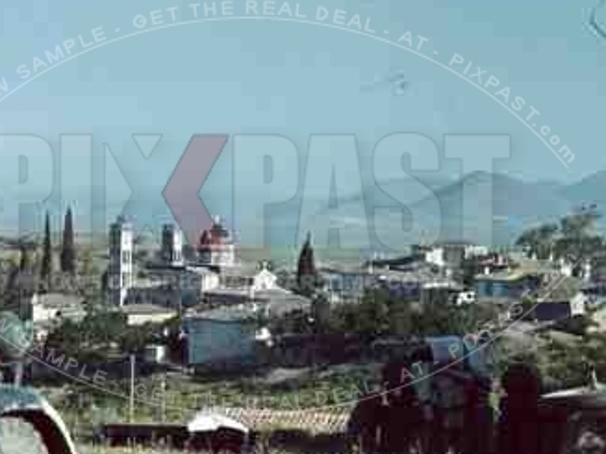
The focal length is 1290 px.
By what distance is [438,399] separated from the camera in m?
12.8

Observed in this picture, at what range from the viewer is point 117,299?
1618 centimetres

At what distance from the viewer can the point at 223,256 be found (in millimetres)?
15878

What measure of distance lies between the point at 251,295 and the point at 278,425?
10.1 ft

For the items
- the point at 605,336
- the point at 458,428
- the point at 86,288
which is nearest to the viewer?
the point at 458,428

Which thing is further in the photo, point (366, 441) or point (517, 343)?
point (517, 343)

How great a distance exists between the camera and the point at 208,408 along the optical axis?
1464 cm

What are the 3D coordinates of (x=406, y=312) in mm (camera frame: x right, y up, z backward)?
(1452, -1195, -18157)

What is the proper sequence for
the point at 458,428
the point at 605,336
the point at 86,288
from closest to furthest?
the point at 458,428 < the point at 86,288 < the point at 605,336

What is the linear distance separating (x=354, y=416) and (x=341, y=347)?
4.83 metres

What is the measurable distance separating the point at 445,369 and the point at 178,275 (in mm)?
4131

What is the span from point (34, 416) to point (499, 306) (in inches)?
448

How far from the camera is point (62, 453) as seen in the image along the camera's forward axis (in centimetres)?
700

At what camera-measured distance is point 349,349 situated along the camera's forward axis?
59.4 feet

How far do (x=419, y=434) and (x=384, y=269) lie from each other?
19.0 feet

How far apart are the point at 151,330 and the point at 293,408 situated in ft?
6.67

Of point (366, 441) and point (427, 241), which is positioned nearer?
point (366, 441)

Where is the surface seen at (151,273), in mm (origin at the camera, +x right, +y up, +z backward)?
(-1912, -584, -16126)

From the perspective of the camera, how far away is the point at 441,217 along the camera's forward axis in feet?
49.6

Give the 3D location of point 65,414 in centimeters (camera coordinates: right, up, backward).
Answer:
(-287, -227, -1546)

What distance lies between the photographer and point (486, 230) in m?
16.4

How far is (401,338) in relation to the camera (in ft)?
58.4

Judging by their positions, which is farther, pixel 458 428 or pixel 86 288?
pixel 86 288
